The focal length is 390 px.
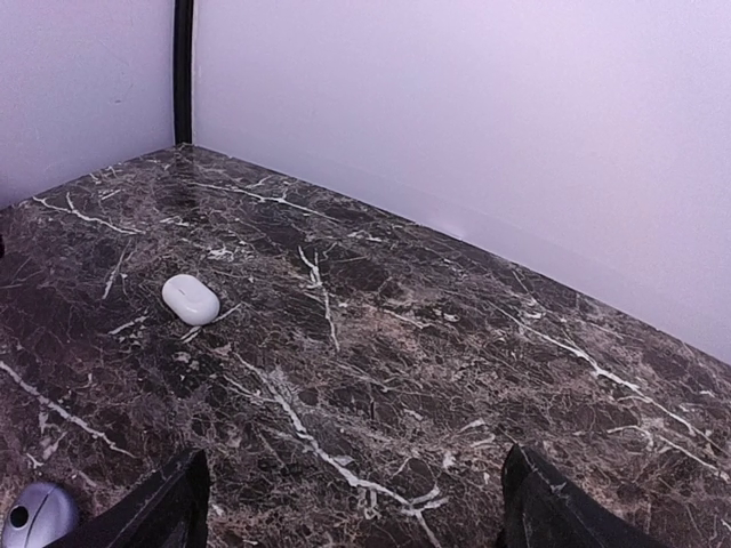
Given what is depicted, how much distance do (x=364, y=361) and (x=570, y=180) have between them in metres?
0.351

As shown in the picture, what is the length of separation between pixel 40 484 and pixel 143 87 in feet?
2.466

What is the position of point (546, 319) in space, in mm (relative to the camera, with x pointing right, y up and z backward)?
(217, -50, -406)

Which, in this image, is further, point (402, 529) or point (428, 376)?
point (428, 376)

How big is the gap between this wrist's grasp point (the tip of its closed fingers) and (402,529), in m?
0.159

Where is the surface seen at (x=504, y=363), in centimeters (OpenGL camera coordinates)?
(14.0, -8.3, -34.1)

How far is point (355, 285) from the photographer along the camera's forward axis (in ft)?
1.351

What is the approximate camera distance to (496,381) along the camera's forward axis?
321 mm

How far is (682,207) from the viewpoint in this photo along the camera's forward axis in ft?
1.206

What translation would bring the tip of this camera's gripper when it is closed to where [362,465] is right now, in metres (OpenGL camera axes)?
(0.005, -0.077, -0.151)

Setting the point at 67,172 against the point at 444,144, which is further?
the point at 67,172

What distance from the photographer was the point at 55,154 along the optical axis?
0.550 metres

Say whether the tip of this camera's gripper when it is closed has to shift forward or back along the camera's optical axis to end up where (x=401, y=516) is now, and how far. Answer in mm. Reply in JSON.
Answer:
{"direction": "forward", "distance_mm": 121}

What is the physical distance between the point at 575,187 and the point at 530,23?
0.713 ft

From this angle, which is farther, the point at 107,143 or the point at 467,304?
the point at 107,143

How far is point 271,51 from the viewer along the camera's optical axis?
1.942ft

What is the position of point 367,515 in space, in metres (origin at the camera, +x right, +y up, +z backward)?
(0.008, -0.150, -0.214)

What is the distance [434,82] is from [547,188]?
0.208m

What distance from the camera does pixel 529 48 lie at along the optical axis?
0.396m

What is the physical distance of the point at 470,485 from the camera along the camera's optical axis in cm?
23.7

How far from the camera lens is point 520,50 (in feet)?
1.324

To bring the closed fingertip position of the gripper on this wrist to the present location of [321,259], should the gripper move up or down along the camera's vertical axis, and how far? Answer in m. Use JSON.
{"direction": "up", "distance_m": 0.069}

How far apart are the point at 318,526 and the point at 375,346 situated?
0.169m

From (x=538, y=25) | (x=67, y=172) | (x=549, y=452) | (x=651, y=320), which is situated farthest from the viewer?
(x=67, y=172)

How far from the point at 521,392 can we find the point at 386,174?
15.19 inches

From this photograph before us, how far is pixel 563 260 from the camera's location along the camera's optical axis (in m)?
0.489

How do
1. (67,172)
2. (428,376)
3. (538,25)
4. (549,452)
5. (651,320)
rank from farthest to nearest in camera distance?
(67,172) → (651,320) → (538,25) → (428,376) → (549,452)
